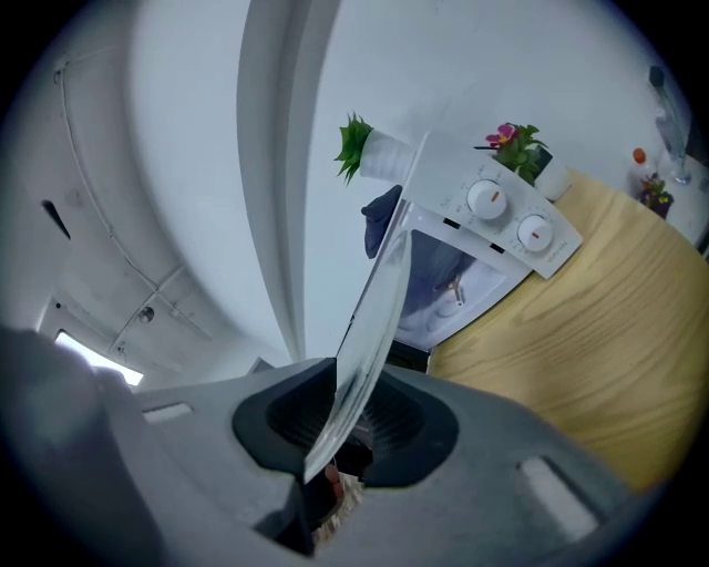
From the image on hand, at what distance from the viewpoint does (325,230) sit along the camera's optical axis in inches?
26.36

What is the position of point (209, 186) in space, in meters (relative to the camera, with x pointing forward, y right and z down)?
(0.490, -0.561, -0.376)

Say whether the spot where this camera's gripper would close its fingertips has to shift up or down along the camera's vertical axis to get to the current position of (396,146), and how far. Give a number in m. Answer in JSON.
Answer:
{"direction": "up", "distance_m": 0.322}

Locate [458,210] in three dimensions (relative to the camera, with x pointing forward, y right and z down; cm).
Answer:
(16.0, 11.7, -7.8)

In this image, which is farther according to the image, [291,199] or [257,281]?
[257,281]

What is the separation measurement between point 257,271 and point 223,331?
283.3cm

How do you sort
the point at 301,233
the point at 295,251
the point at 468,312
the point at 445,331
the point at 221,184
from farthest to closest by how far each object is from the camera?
1. the point at 295,251
2. the point at 301,233
3. the point at 221,184
4. the point at 445,331
5. the point at 468,312

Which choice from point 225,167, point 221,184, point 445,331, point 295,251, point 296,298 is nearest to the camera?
point 445,331

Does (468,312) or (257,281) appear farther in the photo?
(257,281)

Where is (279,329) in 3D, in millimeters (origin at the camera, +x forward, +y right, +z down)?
(1356, -625, 412)

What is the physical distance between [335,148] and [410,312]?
56.1cm

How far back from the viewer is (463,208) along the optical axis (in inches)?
6.15

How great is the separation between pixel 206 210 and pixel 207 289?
142.5 cm

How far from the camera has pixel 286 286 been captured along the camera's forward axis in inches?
42.77

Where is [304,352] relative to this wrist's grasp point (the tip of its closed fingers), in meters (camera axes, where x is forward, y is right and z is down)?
(2.113, -0.672, 0.949)

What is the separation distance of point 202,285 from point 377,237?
2.164 m

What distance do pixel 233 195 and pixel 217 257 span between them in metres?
0.597

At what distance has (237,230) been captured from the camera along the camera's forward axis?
0.619m

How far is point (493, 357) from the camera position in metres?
0.230

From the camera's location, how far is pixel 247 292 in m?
1.063

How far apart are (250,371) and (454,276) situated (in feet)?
10.600

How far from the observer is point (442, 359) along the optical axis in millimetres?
374

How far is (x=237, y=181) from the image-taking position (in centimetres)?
43.5

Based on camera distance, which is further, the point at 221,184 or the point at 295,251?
the point at 295,251

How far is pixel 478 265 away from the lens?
0.315m

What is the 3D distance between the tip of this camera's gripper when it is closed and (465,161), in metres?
0.211

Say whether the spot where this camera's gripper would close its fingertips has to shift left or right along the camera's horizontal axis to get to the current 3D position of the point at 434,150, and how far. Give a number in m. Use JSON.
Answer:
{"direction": "right", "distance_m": 0.090}
